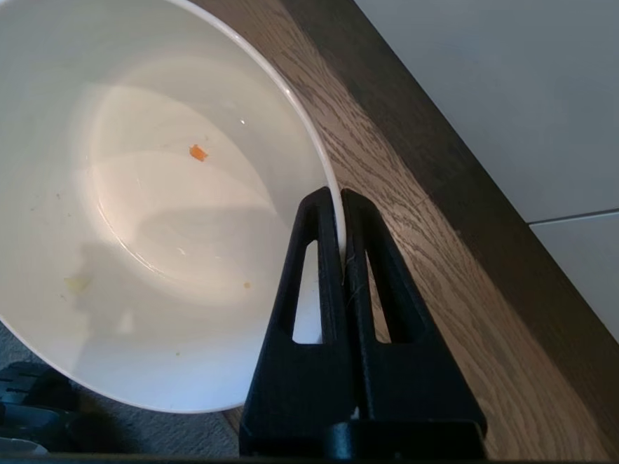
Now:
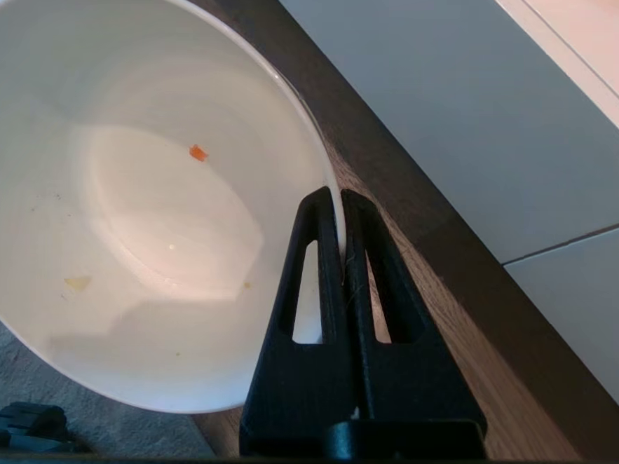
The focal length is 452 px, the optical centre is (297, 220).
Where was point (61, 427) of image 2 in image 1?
[63, 386]
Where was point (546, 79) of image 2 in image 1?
[614, 17]
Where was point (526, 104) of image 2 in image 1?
[582, 47]
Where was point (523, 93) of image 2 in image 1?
[580, 34]
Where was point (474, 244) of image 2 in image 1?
[496, 196]
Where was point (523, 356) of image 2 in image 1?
[540, 314]
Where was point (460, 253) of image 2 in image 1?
[480, 205]
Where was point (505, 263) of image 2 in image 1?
[531, 222]
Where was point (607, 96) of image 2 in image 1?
out of view
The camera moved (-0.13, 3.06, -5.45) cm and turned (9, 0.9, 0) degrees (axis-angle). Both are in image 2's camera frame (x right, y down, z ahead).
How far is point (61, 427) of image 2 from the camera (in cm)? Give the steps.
Match in image 1: (63, 386)
Lens distortion: small
With the camera's turn undone = (63, 386) rotated by (-9, -0.9, 0) degrees = (36, 474)
Parallax in y = 474 - 427 = 47 px
Pixels from centre = 474 - 220 = 254 px
Depth = (focal length * move down - pixels from centre * move ahead) / parallax = (452 * 3.06 - 254 * (-5.45)) / 47 = (1383.12 - (-1384.3)) / 47 = 2767.42 / 47 = 58.9 cm
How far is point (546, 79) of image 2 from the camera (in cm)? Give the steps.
Match in image 1: (614, 17)
Lens distortion: small
With the camera's turn undone = (614, 17) rotated by (-9, -0.9, 0) degrees = (587, 99)
Parallax in x = 587 - 546 = 41 px
Pixels from centre = 587 - 297 = 290 px
Depth = (focal length * move right - pixels from centre * move ahead) / parallax = (452 * (-0.13) - 290 * (-5.45)) / 41 = (-58.76 - (-1580.5)) / 41 = 1521.74 / 41 = 37.1 cm
